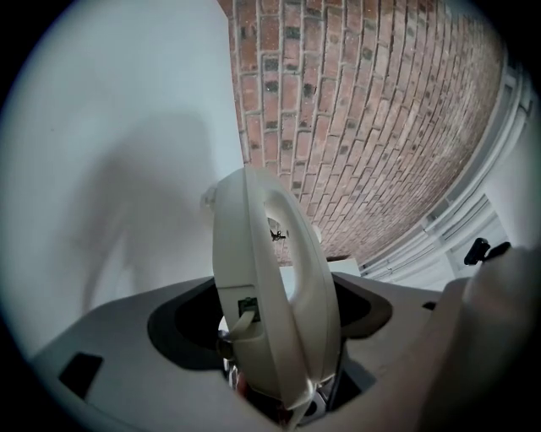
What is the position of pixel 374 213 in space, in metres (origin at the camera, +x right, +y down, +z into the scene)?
(0.740, 0.002, 0.792)

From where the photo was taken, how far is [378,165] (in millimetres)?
488

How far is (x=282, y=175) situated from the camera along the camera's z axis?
534 millimetres

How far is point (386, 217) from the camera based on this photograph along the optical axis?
842 millimetres

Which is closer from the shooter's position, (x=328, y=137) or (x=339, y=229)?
(x=328, y=137)

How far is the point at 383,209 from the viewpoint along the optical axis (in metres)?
0.757

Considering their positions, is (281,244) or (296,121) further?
(281,244)

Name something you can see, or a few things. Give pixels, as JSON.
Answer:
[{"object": "telephone", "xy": [270, 279]}]

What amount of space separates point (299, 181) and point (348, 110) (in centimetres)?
34.4

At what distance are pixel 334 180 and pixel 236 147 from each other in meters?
0.453

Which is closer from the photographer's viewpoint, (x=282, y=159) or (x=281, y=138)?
(x=281, y=138)

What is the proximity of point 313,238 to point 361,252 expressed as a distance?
1.857 m

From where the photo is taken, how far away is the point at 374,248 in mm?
1411

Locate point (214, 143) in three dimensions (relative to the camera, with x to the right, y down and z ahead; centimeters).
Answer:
(-10.6, -12.7, 20.4)

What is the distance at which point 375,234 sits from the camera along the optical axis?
1.067m

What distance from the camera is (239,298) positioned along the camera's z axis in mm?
73

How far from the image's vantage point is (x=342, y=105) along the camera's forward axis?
1.027ft

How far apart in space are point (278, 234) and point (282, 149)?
1.499ft
